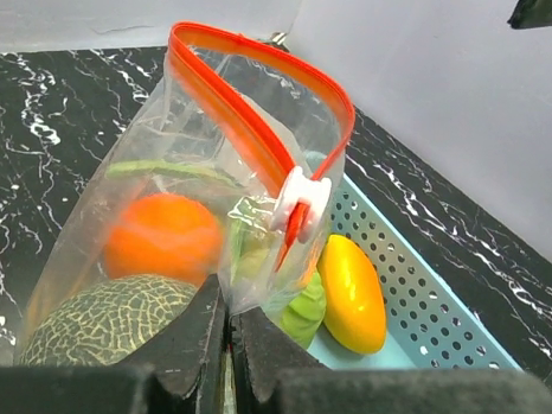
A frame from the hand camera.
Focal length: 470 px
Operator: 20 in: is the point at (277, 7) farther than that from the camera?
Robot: Yes.
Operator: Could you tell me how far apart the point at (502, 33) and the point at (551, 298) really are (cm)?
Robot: Approximately 38.5 cm.
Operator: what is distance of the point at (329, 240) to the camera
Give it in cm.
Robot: Approximately 46.5 cm.
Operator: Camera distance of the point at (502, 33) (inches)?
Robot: Approximately 28.4 in.
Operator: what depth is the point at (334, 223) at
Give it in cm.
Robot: Approximately 51.0 cm.
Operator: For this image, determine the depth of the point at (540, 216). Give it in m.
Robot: Approximately 0.732 m.
